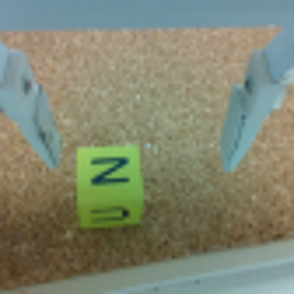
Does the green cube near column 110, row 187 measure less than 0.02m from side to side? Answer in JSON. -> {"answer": false}
